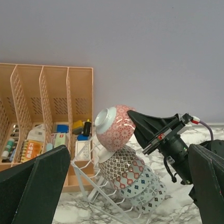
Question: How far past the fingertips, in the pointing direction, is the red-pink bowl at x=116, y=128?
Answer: The red-pink bowl at x=116, y=128 is 18.7 centimeters ahead.

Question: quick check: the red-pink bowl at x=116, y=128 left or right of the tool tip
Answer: For the red-pink bowl at x=116, y=128, it's left.

